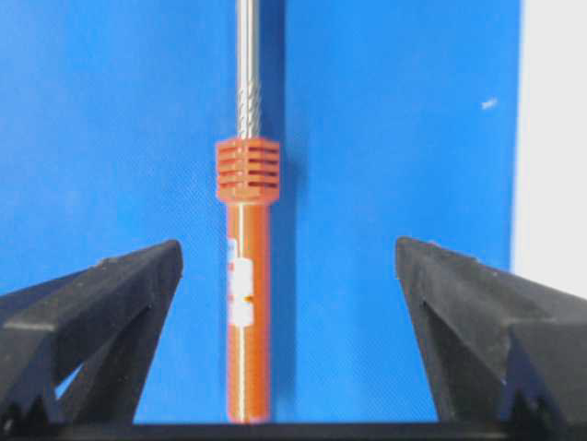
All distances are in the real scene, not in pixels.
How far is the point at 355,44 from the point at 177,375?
5.79 inches

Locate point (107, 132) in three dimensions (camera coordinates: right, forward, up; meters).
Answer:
(-0.074, 0.239, 0.035)

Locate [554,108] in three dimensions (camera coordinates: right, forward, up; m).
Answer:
(0.102, 0.236, 0.044)

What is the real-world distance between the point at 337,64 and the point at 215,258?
0.298 ft

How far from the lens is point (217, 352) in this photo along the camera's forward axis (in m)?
0.231

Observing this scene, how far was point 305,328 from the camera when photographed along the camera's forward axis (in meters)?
0.230

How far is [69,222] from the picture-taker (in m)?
0.238

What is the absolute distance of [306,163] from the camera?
235mm

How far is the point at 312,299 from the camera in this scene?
0.231m

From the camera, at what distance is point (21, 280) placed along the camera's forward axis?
0.236m

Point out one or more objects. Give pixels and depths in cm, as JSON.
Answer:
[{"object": "orange handle", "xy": [249, 303], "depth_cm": 21.2}]

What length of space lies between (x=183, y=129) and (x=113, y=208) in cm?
4.2

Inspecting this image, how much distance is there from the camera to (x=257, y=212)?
21.5 centimetres

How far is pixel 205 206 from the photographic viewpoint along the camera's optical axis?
0.773ft
